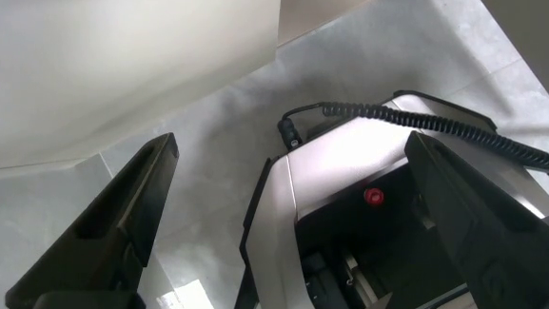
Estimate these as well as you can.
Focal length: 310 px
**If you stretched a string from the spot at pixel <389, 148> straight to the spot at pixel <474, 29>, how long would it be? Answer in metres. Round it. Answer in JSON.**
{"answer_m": 0.44}

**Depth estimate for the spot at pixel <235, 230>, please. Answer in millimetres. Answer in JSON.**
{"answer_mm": 684}

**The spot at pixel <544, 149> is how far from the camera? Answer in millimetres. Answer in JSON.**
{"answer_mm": 691}

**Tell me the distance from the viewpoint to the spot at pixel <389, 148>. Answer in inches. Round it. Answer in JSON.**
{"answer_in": 18}

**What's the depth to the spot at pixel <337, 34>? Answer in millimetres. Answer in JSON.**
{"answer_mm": 689}

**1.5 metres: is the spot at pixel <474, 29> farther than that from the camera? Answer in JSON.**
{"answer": false}

